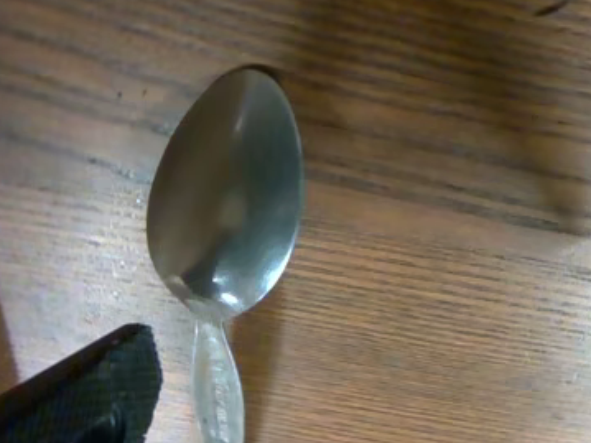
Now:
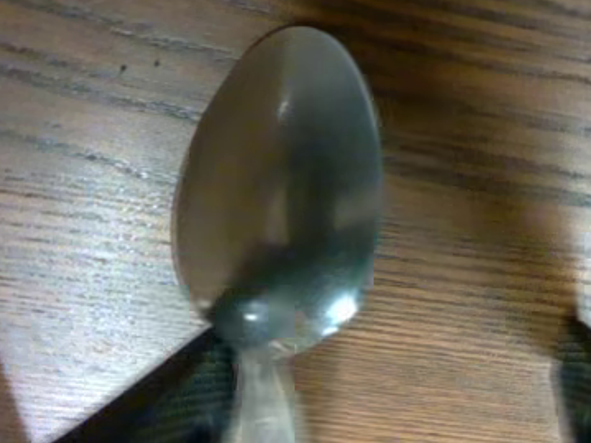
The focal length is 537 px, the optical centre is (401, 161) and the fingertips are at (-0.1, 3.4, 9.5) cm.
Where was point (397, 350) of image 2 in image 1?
[329, 329]
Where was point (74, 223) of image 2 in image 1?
[75, 212]
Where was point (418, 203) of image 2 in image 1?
[342, 205]
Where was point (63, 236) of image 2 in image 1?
[66, 222]
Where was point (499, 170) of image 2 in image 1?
[402, 182]
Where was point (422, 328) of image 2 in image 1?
[349, 311]
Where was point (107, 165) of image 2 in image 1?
[104, 167]
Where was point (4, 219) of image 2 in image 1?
[21, 208]
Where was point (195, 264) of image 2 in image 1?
[166, 245]
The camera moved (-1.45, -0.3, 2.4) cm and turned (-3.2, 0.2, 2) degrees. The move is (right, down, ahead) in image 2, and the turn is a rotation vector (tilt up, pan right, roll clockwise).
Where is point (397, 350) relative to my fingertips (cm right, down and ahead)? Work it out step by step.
Match in image 1: (329, 329)
Lens distortion: small
Corrected for the turn = (329, 329) rotated by (3.2, -0.2, -2) degrees = (334, 299)
Parallax in x = 334 - 397 = -63 px
Pixels from centre = 334 - 401 = -67 px
Depth = (focal length * move right - pixels from centre * move ahead) / parallax = (537 * (-1.45) - (-67) * 2.4) / (-63) = (-778.65 - (-160.8)) / (-63) = -617.85 / (-63) = 9.8 cm
Right of the camera = (x - centre x) * depth / focal length = (397 - 401) * 9.8 / 537 = -0.1 cm
Down from the camera = (y - centre y) * depth / focal length = (350 - 161) * 9.8 / 537 = 3.4 cm
Offset = (right, down, depth) - fingertips = (-0.1, 3.4, 9.8) - (-0.1, 3.4, 9.5) = (0.0, 0.0, 0.3) cm
Is that point where the fingertips would close? yes
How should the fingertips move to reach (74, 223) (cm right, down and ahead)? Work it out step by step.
Match in image 1: (75, 212)
Lens distortion: small
Corrected for the turn = (75, 212) rotated by (3.2, -0.2, -2) degrees = (75, 193)
Parallax in y = 193 - 223 = -30 px
Pixels from centre = 193 - 161 = 32 px
Depth = (focal length * move down - pixels from centre * move ahead) / parallax = (537 * (-0.3) - 32 * 2.4) / (-30) = (-161.1 - 76.8) / (-30) = -237.9 / (-30) = 7.9 cm
Right of the camera = (x - centre x) * depth / focal length = (74 - 401) * 7.9 / 537 = -4.8 cm
Down from the camera = (y - centre y) * depth / focal length = (223 - 161) * 7.9 / 537 = 0.9 cm
Offset = (right, down, depth) - fingertips = (-4.8, 0.9, 7.9) - (-0.1, 3.4, 9.5) = (-4.7, -2.5, -1.6) cm
Is that point where the fingertips would close? no
